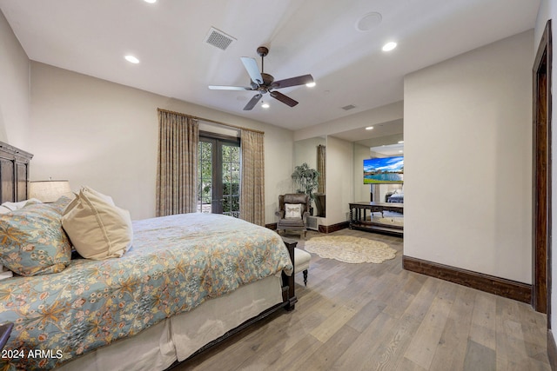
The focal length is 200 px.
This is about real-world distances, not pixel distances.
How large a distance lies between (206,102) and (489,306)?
4.90 meters

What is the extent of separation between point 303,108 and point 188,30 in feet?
8.30

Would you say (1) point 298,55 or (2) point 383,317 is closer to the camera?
(2) point 383,317

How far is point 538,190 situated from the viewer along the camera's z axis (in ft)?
6.33

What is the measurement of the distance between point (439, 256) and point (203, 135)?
178 inches

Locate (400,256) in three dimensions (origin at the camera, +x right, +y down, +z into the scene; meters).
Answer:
(2.06, 1.20, 3.36)

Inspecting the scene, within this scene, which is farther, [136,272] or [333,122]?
[333,122]

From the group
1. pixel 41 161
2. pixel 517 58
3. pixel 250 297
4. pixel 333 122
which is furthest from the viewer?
pixel 333 122

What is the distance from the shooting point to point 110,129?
3.14m

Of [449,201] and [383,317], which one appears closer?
[383,317]

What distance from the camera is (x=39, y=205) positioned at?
4.52ft

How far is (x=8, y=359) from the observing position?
0.81m

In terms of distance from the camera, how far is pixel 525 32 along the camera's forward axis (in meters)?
2.10

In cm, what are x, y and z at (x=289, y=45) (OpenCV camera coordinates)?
(13, -162, 230)

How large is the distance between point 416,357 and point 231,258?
153cm

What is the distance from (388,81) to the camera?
10.0ft

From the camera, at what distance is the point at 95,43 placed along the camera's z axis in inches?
89.4

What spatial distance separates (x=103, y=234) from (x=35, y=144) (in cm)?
265

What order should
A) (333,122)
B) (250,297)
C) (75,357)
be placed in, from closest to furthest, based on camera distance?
(75,357)
(250,297)
(333,122)

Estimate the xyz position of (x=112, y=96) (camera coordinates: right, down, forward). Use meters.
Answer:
(-2.61, -1.40, 3.14)

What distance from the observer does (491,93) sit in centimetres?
227

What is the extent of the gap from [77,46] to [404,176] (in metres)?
4.46

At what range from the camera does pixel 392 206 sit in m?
4.84
